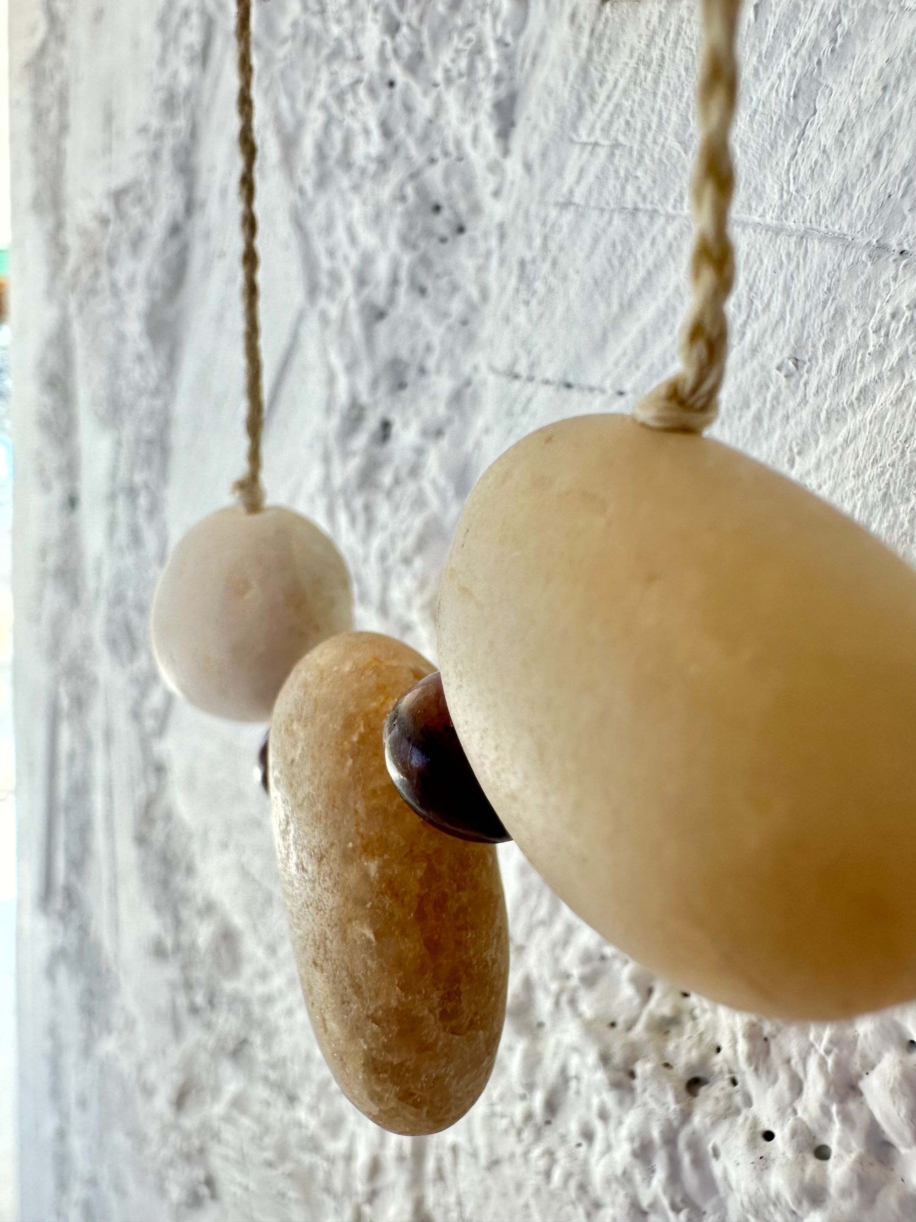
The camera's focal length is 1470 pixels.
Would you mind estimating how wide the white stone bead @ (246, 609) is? 0.8 inches.
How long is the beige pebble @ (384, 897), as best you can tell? 1.6 inches.
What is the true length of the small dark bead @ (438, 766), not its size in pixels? 0.5 inches.
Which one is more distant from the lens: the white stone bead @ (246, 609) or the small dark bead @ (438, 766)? The white stone bead.
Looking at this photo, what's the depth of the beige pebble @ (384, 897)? 4.5 inches.
